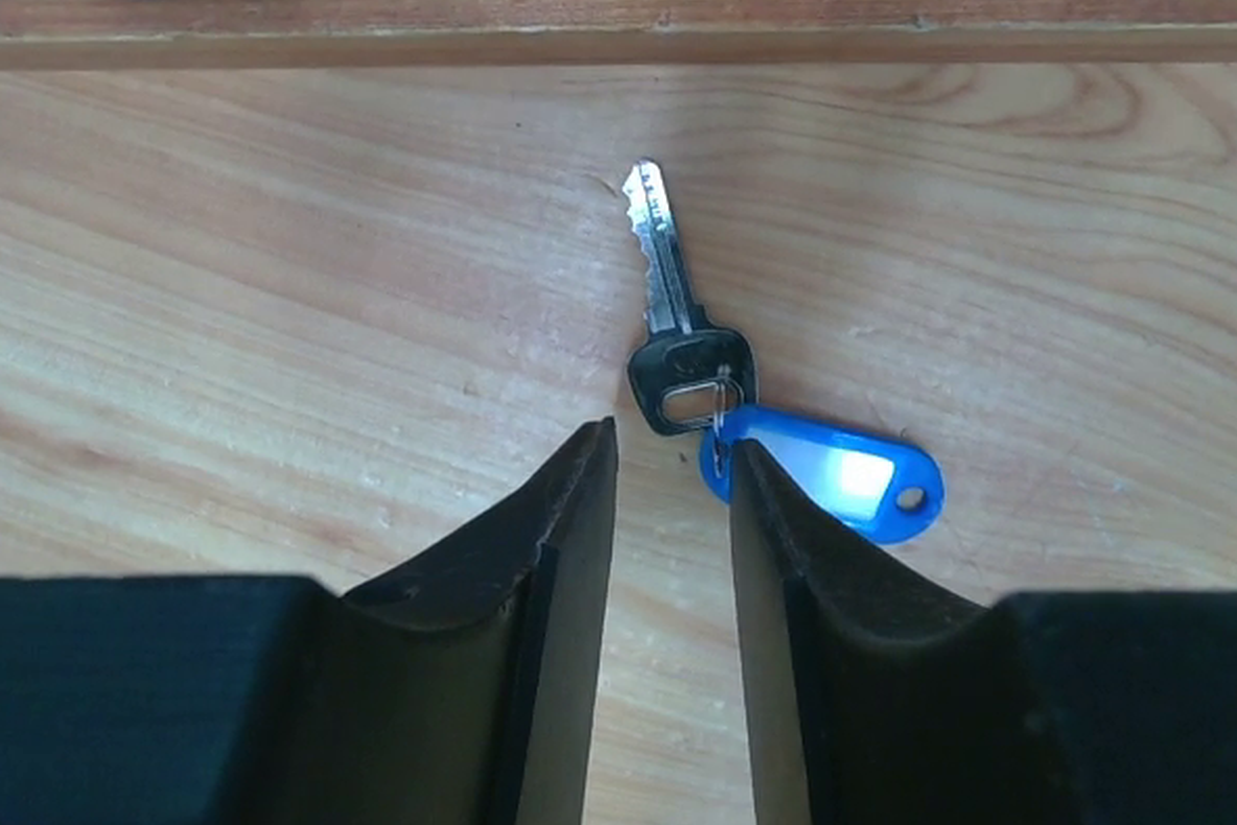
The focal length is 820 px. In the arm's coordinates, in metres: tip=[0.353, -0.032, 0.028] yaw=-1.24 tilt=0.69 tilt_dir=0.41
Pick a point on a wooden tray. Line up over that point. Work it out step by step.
Wooden tray: at (659, 13)
Where the gripper would land: (672, 433)
Gap right in the image ~ 0.001 m
Gap up in the image ~ 0.068 m
Image right, in the arm's axes = (cos(yaw), sin(yaw)) = (cos(-1.24), sin(-1.24)) = (0.325, -0.946)
Image up, in the arm's axes = (-sin(yaw), cos(yaw)) = (0.946, 0.325)
Move = gap right * image right + gap up * image up = 0.001 * (0.325, -0.946) + 0.068 * (0.946, 0.325) = (0.065, 0.021) m
Target = tip + move = (0.353, -0.032) + (0.065, 0.021) = (0.418, -0.011) m
Length of the move = sqrt(0.065**2 + 0.021**2) = 0.068 m
Lined up before the move (within 0.02 m)? 0.068 >= 0.02, so no
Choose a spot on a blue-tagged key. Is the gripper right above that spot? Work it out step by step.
Blue-tagged key: at (688, 389)
Where the gripper would land: (672, 433)
Gap right in the image ~ 0.003 m
Gap up in the image ~ 0.009 m
Image right, in the arm's axes = (cos(yaw), sin(yaw)) = (cos(-1.24), sin(-1.24)) = (0.325, -0.946)
Image up, in the arm's axes = (-sin(yaw), cos(yaw)) = (0.946, 0.325)
Move = gap right * image right + gap up * image up = 0.003 * (0.325, -0.946) + 0.009 * (0.946, 0.325) = (0.009, 0.000) m
Target = tip + move = (0.353, -0.032) + (0.009, 0.000) = (0.362, -0.032) m
Length of the move = sqrt(0.009**2 + 0.000**2) = 0.009 m
Lined up (within 0.02 m)? 0.009 < 0.02, so yes
